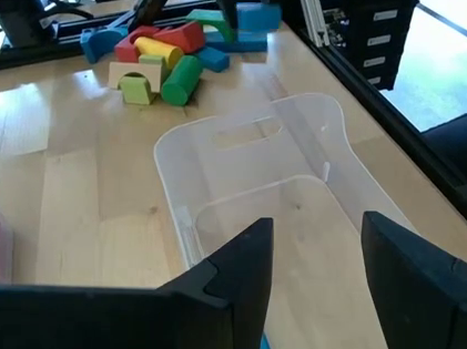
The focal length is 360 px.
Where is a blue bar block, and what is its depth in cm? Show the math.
Pixel: (214, 59)
Opposite edges: (196, 52), (229, 66)
Size in the image = sqrt((229 - 196)^2 + (66 - 52)^2) = 36 px
Real size: about 4.7 cm
Depth = focal length * real size / size in the image = 360 * 4.7 / 36 = 47.0 cm
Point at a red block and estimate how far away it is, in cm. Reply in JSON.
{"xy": [186, 38], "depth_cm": 44.2}
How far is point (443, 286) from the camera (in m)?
0.062
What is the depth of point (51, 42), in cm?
47.8
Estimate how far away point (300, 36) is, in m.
0.520
